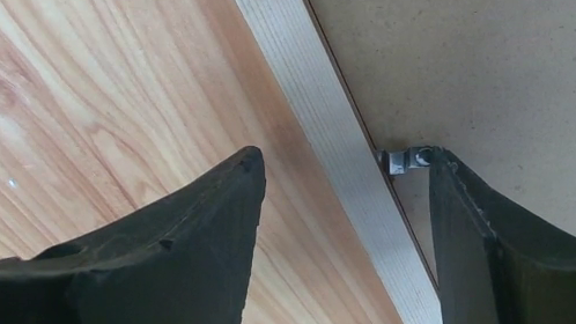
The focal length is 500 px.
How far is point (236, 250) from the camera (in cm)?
11.9
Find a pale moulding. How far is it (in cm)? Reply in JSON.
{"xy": [270, 22], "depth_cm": 13.0}
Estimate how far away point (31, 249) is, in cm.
16.9
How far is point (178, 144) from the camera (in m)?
0.155
